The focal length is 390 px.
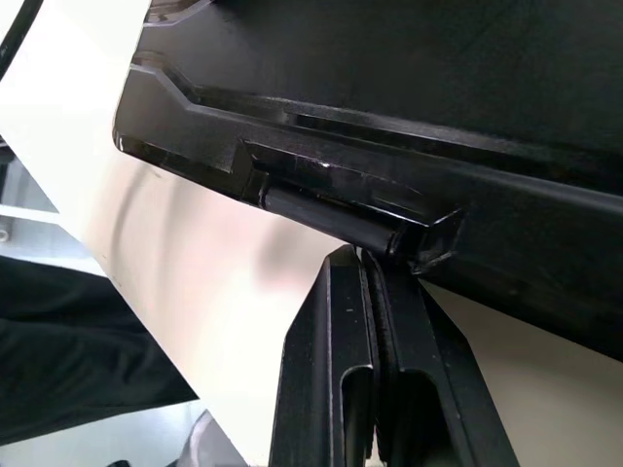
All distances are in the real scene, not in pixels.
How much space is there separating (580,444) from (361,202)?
58 millimetres

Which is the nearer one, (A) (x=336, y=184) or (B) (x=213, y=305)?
(A) (x=336, y=184)

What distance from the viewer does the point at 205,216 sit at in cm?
14.8

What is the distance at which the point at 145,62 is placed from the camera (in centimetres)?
11.5

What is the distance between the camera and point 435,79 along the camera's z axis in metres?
0.07

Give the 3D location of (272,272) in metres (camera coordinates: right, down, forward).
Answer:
(-0.012, 0.013, 0.124)

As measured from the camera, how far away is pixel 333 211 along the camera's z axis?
0.08 meters

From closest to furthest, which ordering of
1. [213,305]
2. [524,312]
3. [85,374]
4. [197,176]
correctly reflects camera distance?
1. [524,312]
2. [197,176]
3. [213,305]
4. [85,374]

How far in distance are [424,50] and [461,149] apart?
22mm

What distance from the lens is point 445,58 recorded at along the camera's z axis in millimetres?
71

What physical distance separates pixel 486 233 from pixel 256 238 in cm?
8.2

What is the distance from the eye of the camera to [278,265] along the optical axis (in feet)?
0.40

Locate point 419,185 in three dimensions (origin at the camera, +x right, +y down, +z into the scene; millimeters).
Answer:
(20, -9, 70)

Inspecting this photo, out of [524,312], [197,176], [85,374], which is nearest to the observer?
[524,312]

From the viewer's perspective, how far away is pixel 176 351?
0.15 meters

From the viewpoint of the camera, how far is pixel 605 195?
0.183ft

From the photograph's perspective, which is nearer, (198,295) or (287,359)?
(287,359)

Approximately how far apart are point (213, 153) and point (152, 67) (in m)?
0.04

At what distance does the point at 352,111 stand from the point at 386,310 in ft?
0.13

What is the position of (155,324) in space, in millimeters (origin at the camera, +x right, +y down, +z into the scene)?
(-64, 38, 160)

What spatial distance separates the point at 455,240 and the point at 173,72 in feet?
0.29

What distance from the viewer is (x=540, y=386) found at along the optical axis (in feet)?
0.23

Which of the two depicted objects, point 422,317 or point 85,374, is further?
point 85,374
